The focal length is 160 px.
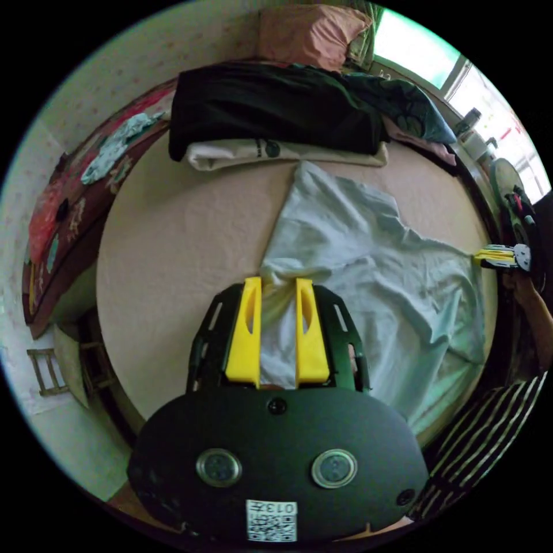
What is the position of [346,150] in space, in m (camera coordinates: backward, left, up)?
(-0.192, -0.104, 0.204)

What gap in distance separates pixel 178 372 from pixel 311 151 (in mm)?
341

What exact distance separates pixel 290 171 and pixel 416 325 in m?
0.272

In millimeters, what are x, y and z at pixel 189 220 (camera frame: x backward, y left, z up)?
(-179, 116, 76)

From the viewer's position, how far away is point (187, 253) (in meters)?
0.172

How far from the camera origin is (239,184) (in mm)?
190

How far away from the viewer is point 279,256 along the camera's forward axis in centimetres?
18.0

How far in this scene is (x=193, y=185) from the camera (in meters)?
0.189

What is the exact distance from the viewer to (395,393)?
0.148 metres

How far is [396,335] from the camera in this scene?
0.541 feet

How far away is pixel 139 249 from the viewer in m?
0.171

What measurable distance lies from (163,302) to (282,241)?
0.158 meters

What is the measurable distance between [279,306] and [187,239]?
137mm

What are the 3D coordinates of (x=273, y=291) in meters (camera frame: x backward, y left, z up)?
(-0.174, 0.007, -0.011)

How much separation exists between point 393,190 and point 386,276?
154mm

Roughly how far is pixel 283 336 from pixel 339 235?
139mm

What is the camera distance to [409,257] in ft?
0.640

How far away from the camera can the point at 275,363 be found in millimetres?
153
